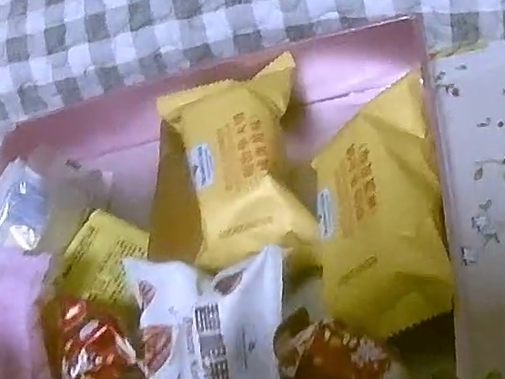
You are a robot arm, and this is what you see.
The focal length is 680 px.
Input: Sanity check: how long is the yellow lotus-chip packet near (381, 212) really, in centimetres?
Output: 9.4cm end to end.
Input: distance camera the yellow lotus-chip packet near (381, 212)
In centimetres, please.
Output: Approximately 25.3cm.
